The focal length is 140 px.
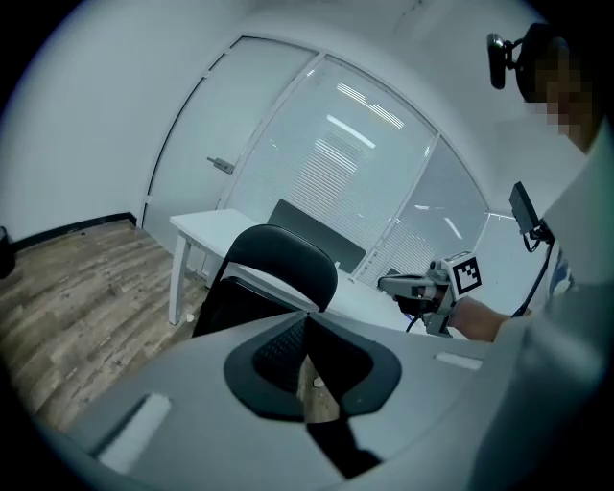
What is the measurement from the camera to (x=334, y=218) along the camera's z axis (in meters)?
1.081

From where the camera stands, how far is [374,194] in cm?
103.8

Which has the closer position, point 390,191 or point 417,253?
point 390,191

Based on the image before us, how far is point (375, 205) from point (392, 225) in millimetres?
237

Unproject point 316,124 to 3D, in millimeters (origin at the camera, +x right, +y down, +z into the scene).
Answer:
(86, -889, 912)

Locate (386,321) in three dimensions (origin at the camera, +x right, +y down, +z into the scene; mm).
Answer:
(504, 494, 764)

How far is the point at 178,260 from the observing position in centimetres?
55.6

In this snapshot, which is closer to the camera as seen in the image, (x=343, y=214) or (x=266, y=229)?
(x=266, y=229)

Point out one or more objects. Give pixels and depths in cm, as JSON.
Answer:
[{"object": "chair", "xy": [279, 264], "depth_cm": 54.4}]

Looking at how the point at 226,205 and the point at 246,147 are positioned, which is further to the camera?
the point at 226,205

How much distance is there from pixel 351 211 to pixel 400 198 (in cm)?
45.0

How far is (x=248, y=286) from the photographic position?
1.650 ft

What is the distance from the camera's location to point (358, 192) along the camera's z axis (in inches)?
40.76

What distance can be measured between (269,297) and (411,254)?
1.296 m

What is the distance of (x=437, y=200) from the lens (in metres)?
1.049

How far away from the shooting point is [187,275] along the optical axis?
1.106 m

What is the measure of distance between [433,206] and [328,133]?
1124mm

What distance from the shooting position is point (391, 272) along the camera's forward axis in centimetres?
119.6
